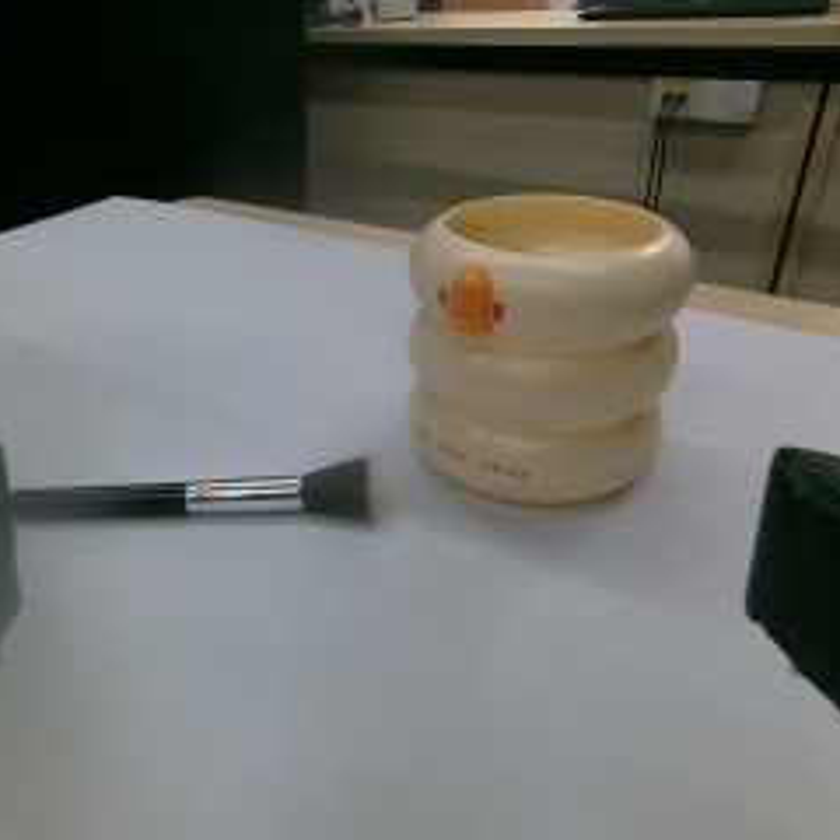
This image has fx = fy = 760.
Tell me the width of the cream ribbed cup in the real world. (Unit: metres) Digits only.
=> 0.095
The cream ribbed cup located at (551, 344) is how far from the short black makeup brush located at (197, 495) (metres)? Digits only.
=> 0.142
